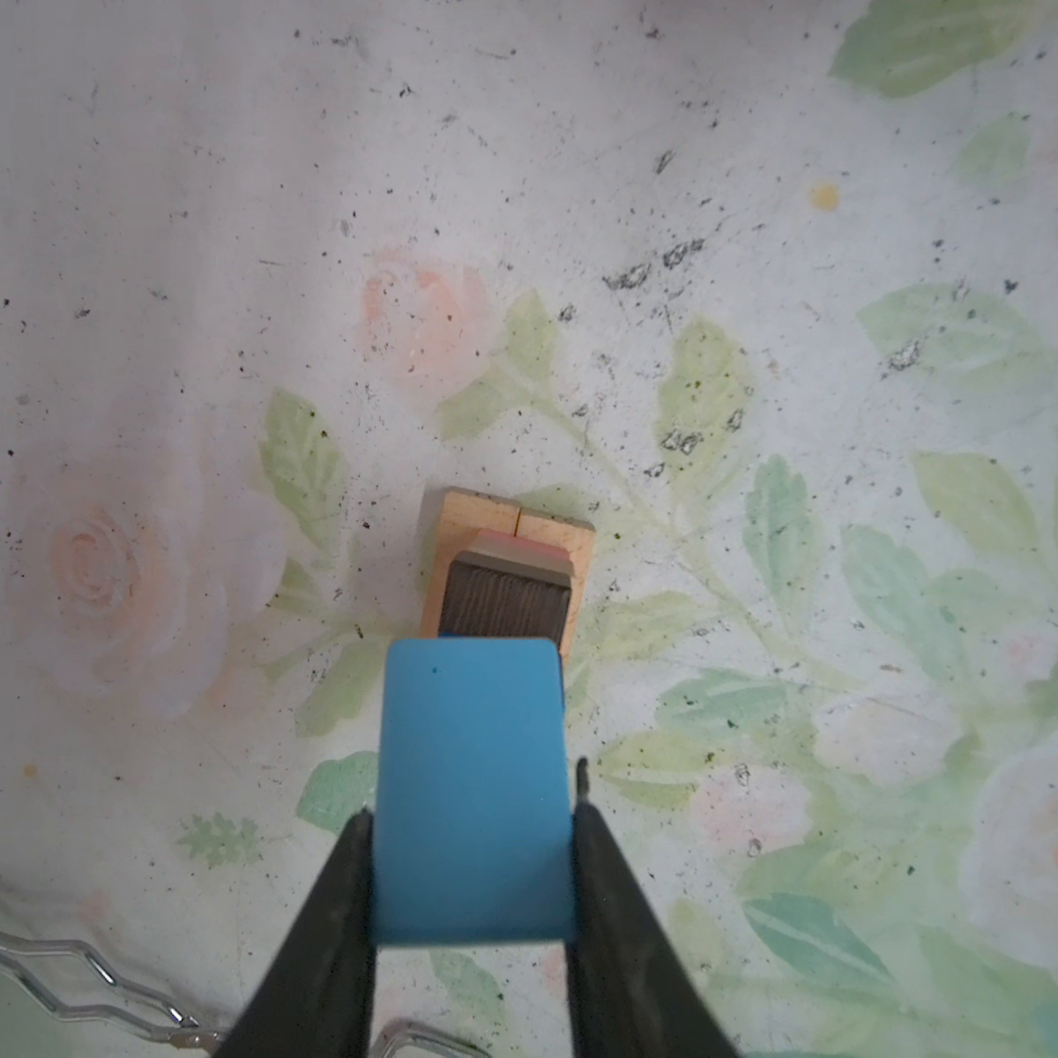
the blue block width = 2.8 cm
